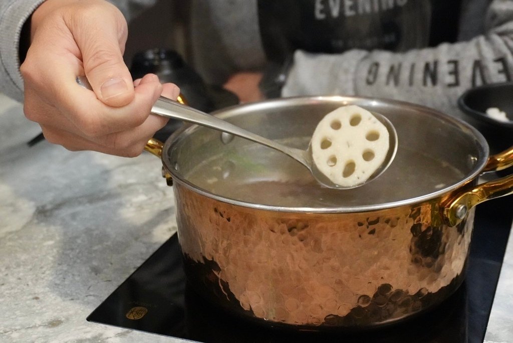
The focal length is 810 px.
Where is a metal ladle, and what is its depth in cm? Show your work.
Pixel: (228, 127)
Edge pixels: (76, 81), (387, 166)
Apparent size = √((387 − 76)² + (166 − 81)²) = 322 px
Actual size ≈ 22.6 cm
Depth = focal length × actual size ÷ apparent size = 810 × 22.6 ÷ 322 = 56.9 cm
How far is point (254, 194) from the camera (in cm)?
62.7
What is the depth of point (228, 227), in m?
0.505
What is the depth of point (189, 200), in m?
0.525
